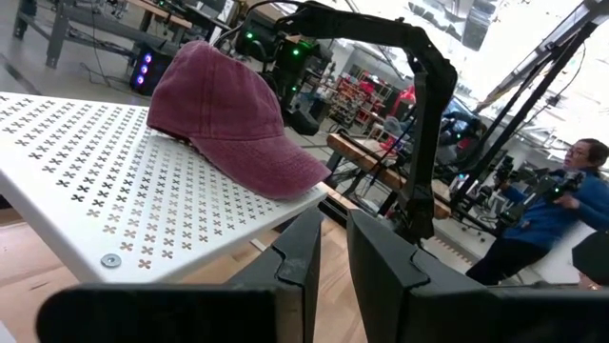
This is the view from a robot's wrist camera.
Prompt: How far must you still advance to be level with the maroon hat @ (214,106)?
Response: About 22.8 cm.

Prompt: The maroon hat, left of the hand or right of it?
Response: It's left for the maroon hat.

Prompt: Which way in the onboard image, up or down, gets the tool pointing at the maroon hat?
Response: That's a move up.

